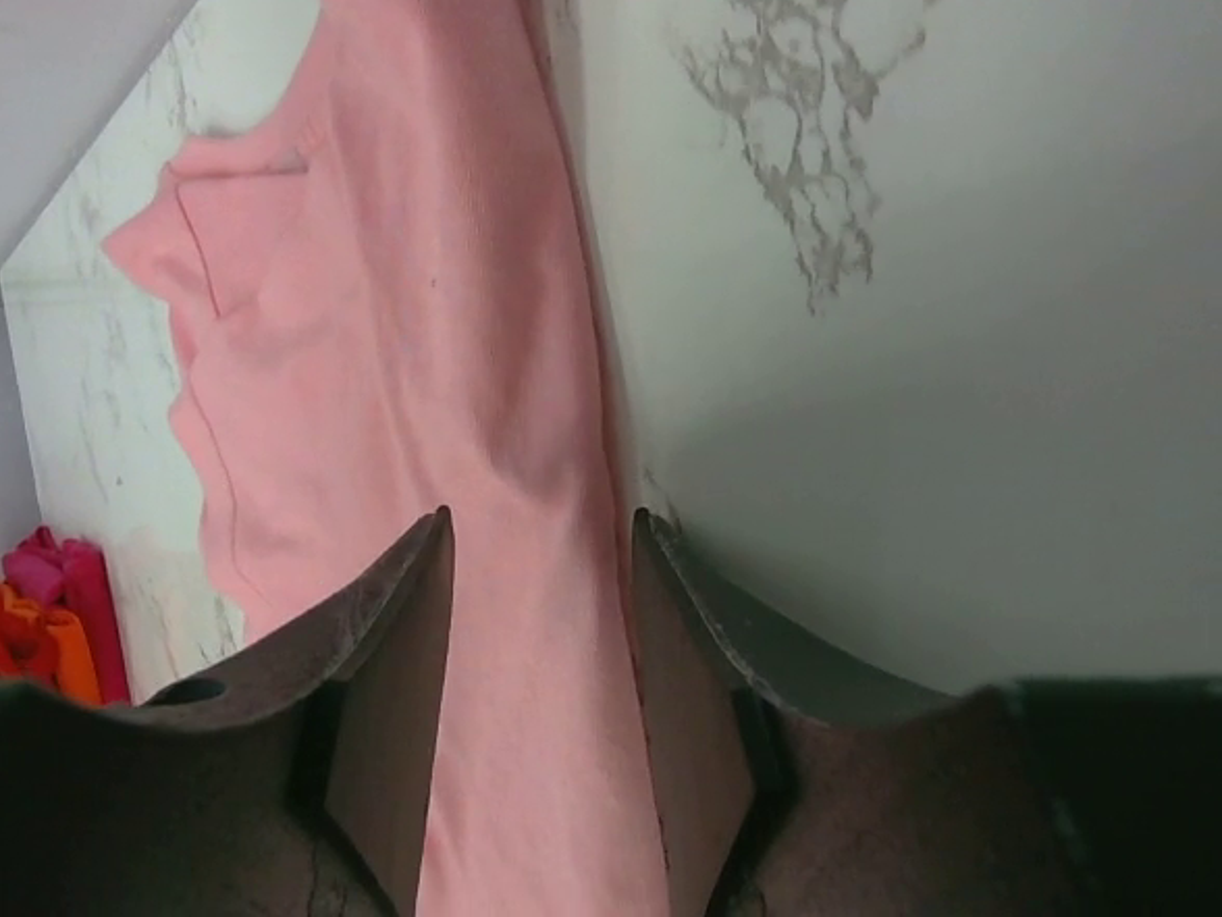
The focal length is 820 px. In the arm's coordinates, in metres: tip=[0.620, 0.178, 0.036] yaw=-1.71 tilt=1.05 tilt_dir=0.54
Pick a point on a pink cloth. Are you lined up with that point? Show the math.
Pink cloth: pixel (402, 329)
Spot straight below the gripper: (563, 528)
Error right in the picture ≈ -0.039 m
Error up in the picture ≈ 0.037 m
Picture right, in the arm's axes = (cos(yaw), sin(yaw)) = (cos(-1.71), sin(-1.71)) = (-0.139, -0.990)
Picture up, in the arm's axes = (-sin(yaw), cos(yaw)) = (0.990, -0.139)
Move = error right × picture right + error up × picture up = -0.039 × (-0.139, -0.990) + 0.037 × (0.990, -0.139) = (0.042, 0.033) m
Target = tip + move = (0.620, 0.178) + (0.042, 0.033) = (0.662, 0.211) m
Distance to move = √(0.042² + 0.033²) = 0.053 m
Lined up (within 0.02 m)? 0.053 ≥ 0.02, so no
